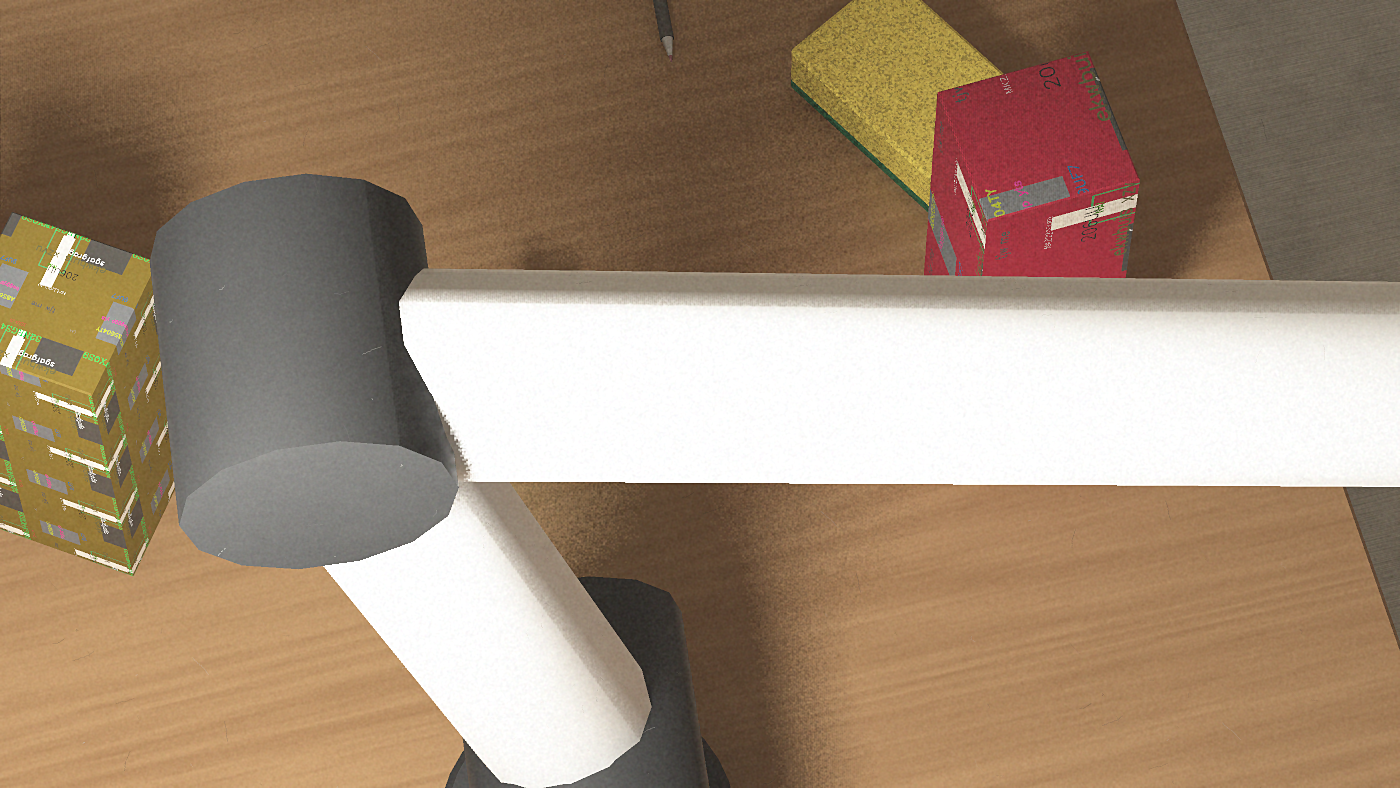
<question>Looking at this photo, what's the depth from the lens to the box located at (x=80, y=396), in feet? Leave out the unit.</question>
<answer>7.7</answer>
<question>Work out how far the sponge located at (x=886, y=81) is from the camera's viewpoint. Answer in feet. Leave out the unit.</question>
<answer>8.6</answer>
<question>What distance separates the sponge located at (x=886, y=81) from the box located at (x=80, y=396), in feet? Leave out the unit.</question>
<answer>1.5</answer>
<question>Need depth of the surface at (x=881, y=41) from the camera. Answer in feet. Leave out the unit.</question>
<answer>8.6</answer>
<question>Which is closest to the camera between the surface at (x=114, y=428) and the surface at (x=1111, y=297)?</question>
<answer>surface at (x=1111, y=297)</answer>
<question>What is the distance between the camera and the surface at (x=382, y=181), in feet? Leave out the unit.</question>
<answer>8.6</answer>
